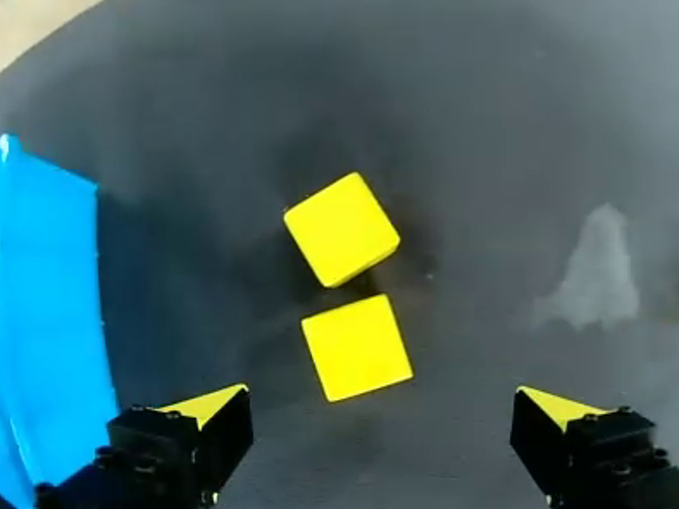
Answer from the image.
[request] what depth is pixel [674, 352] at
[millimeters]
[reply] I'd say 130mm.
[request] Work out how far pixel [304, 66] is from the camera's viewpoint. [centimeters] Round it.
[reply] Close to 16cm.
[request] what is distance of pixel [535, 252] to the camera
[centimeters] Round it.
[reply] It's about 14cm away.
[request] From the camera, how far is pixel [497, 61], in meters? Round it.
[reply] Approximately 0.15m.
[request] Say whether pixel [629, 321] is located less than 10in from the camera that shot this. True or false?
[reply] true
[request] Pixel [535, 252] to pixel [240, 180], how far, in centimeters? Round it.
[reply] Estimated: 14cm.
